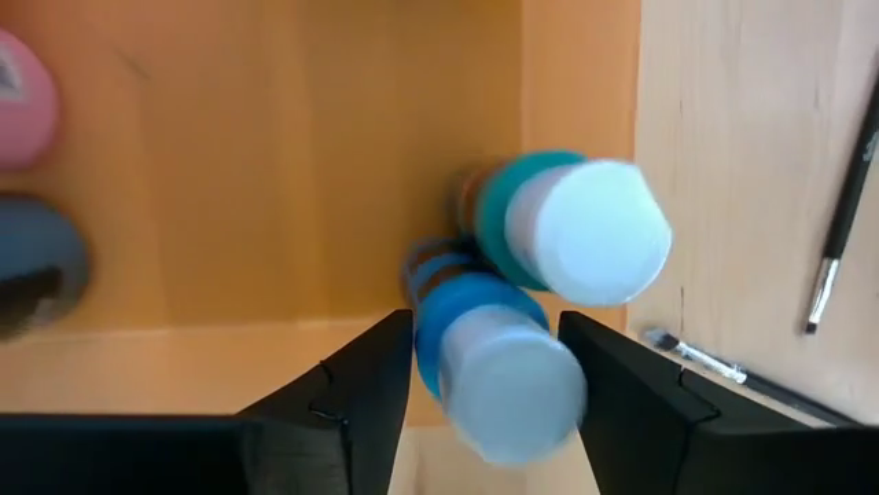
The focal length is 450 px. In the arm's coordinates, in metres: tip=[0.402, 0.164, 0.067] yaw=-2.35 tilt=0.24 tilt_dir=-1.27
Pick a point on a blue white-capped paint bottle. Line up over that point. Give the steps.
Blue white-capped paint bottle: at (497, 374)
Spot straight below the gripper: (484, 329)
Offset right in the picture ≈ -0.004 m
Offset up in the picture ≈ 0.002 m
Picture right, in the arm's axes = (cos(yaw), sin(yaw)) = (cos(-2.35), sin(-2.35)) = (-0.703, -0.711)
Picture up, in the arm's axes = (-sin(yaw), cos(yaw)) = (0.711, -0.703)
Move = offset right × picture right + offset up × picture up = -0.004 × (-0.703, -0.711) + 0.002 × (0.711, -0.703) = (0.004, 0.001) m
Goal = tip + move = (0.402, 0.164) + (0.004, 0.001) = (0.406, 0.165) m
Distance to move = √(0.004² + 0.001²) = 0.004 m
Already lined up (within 0.02 m)? 0.004 < 0.02, so yes
